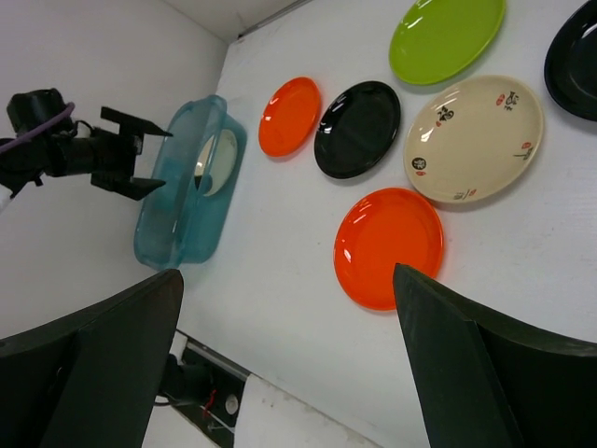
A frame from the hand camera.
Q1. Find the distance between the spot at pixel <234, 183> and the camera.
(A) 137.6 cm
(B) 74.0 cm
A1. B

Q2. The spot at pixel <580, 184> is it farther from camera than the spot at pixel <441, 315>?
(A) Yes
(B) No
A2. A

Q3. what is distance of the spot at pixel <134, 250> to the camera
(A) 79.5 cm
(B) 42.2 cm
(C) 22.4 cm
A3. A

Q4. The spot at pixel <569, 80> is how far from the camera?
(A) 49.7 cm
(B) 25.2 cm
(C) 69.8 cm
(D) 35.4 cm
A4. D

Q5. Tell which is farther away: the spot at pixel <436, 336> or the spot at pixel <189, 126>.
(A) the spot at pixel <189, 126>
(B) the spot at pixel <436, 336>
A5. A

